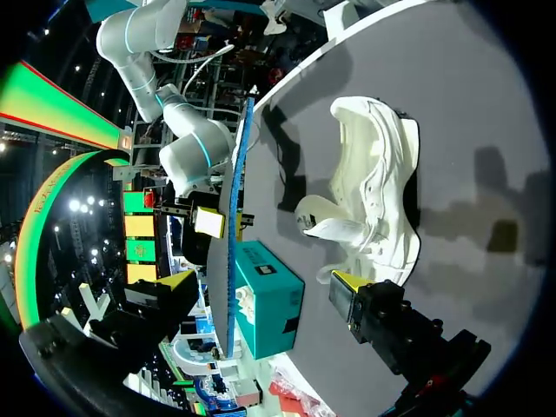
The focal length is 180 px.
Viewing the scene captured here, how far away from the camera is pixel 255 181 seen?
2.652 ft

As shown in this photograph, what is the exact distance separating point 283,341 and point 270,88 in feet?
8.902

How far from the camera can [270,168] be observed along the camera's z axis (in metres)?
0.660

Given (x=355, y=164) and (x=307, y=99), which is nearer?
(x=355, y=164)

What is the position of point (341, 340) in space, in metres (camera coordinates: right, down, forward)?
(0.159, 0.299, 0.305)

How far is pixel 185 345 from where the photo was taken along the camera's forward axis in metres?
3.962

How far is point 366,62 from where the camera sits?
0.235m

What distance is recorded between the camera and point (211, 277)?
18.9cm

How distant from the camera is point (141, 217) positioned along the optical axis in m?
5.714

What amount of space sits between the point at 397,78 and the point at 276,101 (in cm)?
49.0

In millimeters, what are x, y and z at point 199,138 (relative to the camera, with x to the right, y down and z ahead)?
(-155, -148, 361)

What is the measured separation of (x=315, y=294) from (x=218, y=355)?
5471 millimetres

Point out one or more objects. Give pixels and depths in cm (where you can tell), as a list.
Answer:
- teal shoebox (270, 300): 42.1 cm
- insole (235, 252)
- dark table (469, 104)
- white shoe (373, 182): 15.7 cm

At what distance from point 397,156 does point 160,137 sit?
230.6cm

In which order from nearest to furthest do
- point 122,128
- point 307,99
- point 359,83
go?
point 359,83
point 307,99
point 122,128

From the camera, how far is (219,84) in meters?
1.985

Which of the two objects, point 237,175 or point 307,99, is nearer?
point 237,175

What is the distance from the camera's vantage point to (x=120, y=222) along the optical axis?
5.340 meters
